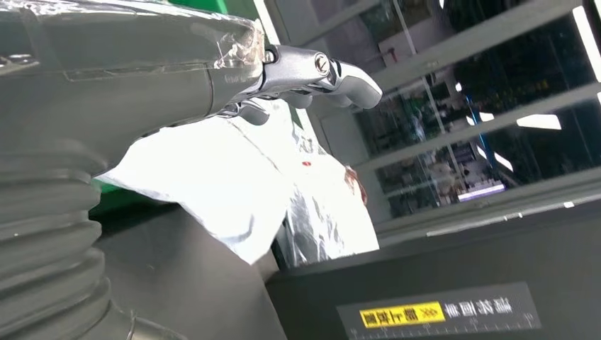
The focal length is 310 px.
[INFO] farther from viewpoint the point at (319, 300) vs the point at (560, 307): The point at (319, 300).
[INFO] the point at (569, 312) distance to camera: 28 centimetres.
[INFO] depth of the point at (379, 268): 35 centimetres.
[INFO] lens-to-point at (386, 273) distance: 35 centimetres.
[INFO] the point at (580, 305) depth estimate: 28 centimetres.
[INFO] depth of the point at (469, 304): 32 centimetres.
